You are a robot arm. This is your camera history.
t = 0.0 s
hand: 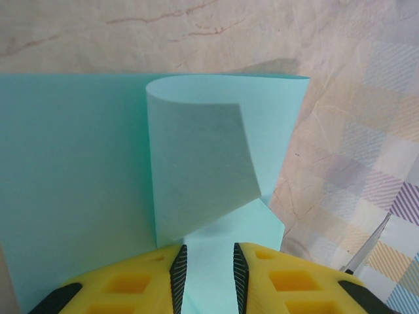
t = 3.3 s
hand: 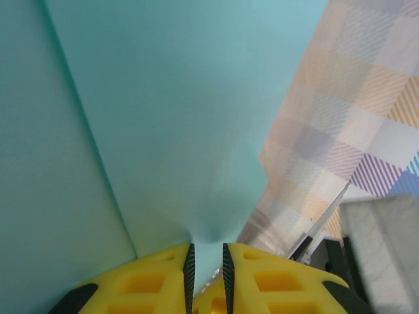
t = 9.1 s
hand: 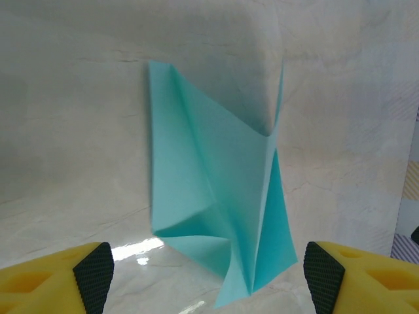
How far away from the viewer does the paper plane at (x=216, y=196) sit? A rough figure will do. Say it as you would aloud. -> One hundred eighty millimetres.
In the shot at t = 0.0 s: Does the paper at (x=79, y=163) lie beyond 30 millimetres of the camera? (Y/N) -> Y.
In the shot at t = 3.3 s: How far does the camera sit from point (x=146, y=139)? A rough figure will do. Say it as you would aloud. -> Sixty-one millimetres.
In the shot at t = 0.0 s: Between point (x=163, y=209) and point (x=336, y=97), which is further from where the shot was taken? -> Point (x=336, y=97).
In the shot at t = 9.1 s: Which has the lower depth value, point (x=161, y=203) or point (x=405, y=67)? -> Point (x=161, y=203).
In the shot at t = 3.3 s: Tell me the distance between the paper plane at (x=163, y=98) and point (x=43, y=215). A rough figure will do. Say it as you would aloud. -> Thirty-five millimetres.
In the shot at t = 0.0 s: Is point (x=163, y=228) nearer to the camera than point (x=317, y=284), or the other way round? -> Point (x=317, y=284).
